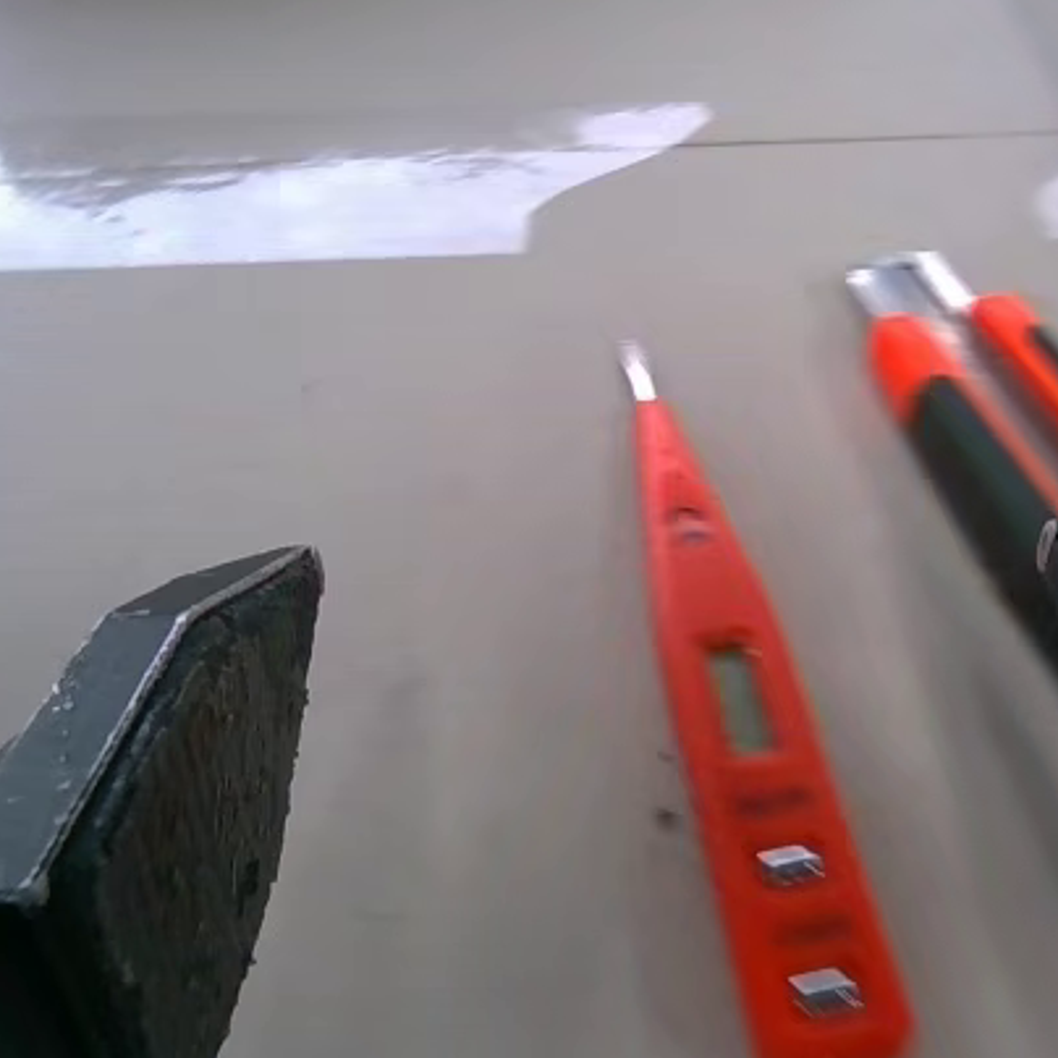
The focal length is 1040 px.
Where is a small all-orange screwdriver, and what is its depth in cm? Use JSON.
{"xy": [755, 729], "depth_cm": 12.4}
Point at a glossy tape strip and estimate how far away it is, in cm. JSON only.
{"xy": [229, 195], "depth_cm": 21.0}
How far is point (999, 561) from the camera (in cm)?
14.2
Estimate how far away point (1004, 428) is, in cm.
15.5
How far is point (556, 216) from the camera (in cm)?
20.5
